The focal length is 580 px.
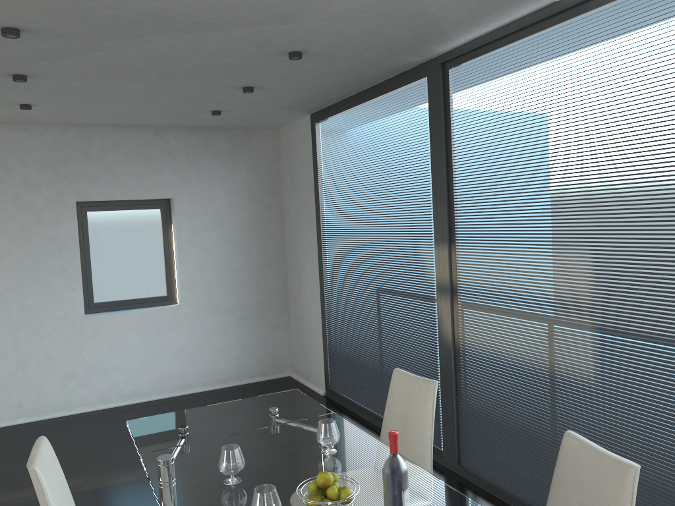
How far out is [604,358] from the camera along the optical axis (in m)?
2.76

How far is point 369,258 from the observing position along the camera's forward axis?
15.4 feet

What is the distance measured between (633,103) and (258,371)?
475cm

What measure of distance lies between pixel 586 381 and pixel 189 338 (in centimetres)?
416

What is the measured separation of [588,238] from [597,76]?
75cm

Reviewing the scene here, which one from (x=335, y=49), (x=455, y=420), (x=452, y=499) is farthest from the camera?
(x=455, y=420)

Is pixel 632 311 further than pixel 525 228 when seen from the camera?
No

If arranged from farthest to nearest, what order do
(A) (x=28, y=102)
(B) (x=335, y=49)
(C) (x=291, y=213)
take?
(C) (x=291, y=213) > (A) (x=28, y=102) > (B) (x=335, y=49)

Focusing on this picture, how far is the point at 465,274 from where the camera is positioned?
365 cm

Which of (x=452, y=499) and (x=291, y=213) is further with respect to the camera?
(x=291, y=213)

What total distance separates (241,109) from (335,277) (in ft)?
5.54

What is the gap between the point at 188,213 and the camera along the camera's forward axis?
19.5 feet

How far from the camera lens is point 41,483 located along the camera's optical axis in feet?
6.18

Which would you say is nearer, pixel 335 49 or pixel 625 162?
pixel 625 162

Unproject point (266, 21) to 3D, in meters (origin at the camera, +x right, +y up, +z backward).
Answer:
(-0.35, 1.15, -2.89)

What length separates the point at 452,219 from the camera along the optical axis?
3685 millimetres

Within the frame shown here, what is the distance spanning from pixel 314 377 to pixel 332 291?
1058 mm

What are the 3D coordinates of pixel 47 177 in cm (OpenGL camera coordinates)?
(-266, 69, -536)

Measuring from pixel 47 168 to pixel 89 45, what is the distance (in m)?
2.63

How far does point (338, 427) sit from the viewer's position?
2727 mm

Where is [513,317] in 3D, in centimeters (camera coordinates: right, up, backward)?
(98, -36, -325)

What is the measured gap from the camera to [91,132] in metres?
5.51

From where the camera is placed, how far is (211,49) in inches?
130
